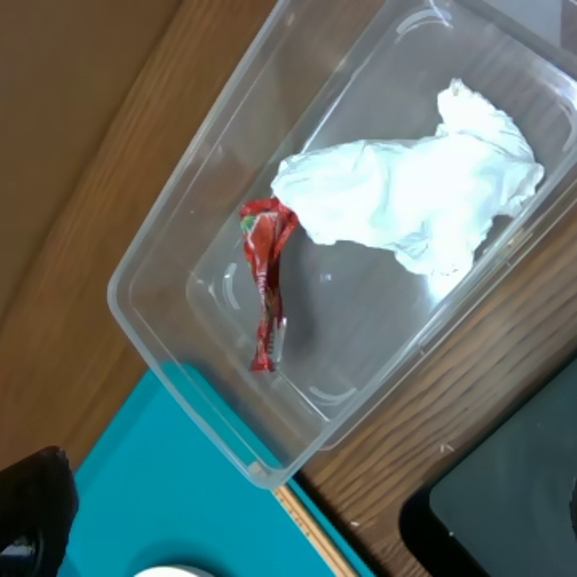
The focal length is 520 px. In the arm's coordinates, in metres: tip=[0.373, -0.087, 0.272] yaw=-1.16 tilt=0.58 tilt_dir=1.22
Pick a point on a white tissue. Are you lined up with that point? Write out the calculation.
White tissue: at (406, 197)
Where the gripper would land: (502, 322)
Gap right in the image ≈ -0.057 m
Gap up in the image ≈ 0.082 m
Image right, in the arm's axes = (cos(yaw), sin(yaw)) = (cos(-1.16), sin(-1.16)) = (0.399, -0.917)
Image up, in the arm's axes = (-sin(yaw), cos(yaw)) = (0.917, 0.399)
Move = gap right × image right + gap up × image up = -0.057 × (0.399, -0.917) + 0.082 × (0.917, 0.399) = (0.052, 0.085) m
Target = tip + move = (0.373, -0.087) + (0.052, 0.085) = (0.425, -0.002) m
Distance to move = √(0.052² + 0.085²) = 0.100 m
Lined up (within 0.02 m)? 0.100 ≥ 0.02, so no
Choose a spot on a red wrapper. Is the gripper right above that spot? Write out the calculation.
Red wrapper: at (266, 217)
Where the gripper would land: (502, 322)
Gap right in the image ≈ -0.170 m
Gap up in the image ≈ 0.074 m
Image right, in the arm's axes = (cos(yaw), sin(yaw)) = (cos(-1.16), sin(-1.16)) = (0.399, -0.917)
Image up, in the arm's axes = (-sin(yaw), cos(yaw)) = (0.917, 0.399)
Move = gap right × image right + gap up × image up = -0.170 × (0.399, -0.917) + 0.074 × (0.917, 0.399) = (0.000, 0.185) m
Target = tip + move = (0.373, -0.087) + (0.000, 0.185) = (0.373, 0.098) m
Distance to move = √(0.000² + 0.185²) = 0.185 m
Lined up (within 0.02 m)? 0.185 ≥ 0.02, so no
